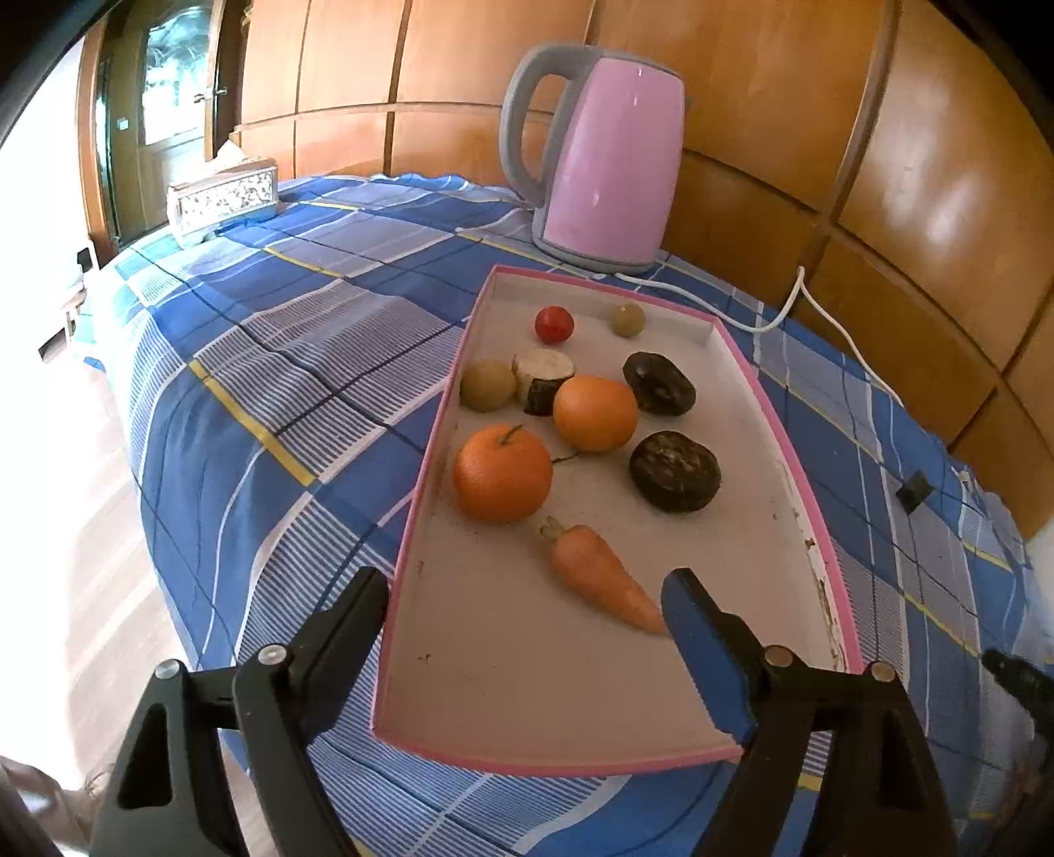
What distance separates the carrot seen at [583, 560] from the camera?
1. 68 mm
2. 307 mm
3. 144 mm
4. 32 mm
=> 3
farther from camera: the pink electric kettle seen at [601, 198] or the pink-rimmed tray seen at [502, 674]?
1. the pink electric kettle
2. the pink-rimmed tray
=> 1
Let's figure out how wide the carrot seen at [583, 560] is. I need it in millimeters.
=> 19 mm
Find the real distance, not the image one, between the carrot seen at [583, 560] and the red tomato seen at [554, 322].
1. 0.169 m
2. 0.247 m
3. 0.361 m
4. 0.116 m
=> 1
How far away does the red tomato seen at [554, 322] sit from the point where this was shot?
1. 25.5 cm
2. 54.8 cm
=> 1
